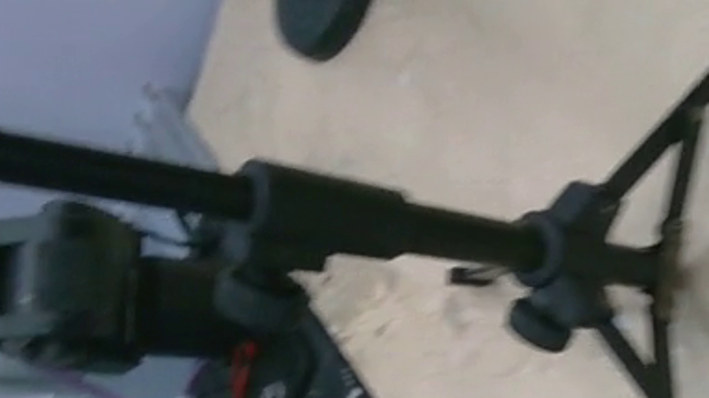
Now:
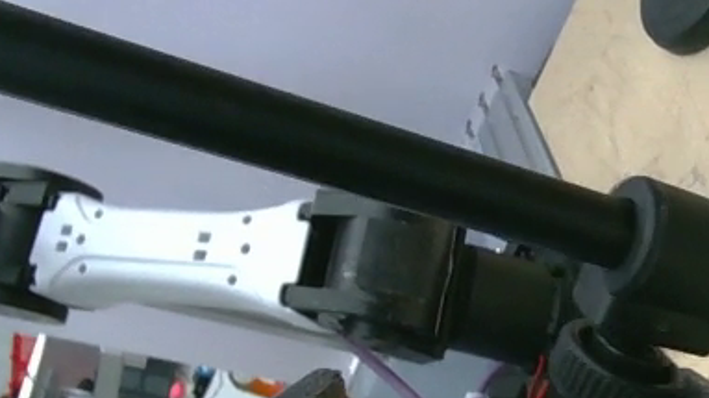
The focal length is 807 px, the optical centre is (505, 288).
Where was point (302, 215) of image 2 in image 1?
out of view
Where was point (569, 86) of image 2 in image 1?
[223, 97]
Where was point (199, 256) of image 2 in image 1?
out of view
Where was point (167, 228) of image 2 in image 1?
out of view
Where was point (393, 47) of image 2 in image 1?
[31, 72]
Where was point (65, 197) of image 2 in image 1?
out of view
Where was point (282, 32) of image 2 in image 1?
out of view
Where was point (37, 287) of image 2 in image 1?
out of view
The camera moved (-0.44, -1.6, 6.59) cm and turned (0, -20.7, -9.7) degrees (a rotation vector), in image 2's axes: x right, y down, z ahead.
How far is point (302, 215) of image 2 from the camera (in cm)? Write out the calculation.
In image 1: out of view, so can't triangulate
Depth by eye ~ 42.5 cm
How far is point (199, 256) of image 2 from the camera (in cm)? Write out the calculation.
In image 1: out of view, so can't triangulate
Depth by eye ~ 44.1 cm
